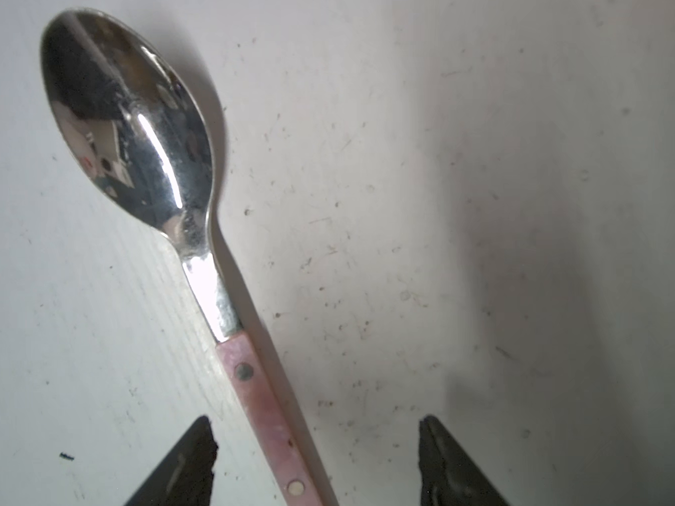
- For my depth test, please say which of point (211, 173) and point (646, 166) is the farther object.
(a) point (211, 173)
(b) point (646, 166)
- b
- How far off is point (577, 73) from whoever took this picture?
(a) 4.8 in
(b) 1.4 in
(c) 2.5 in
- a
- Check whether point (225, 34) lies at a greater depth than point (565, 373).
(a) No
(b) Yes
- a
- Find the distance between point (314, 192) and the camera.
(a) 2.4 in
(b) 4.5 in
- b
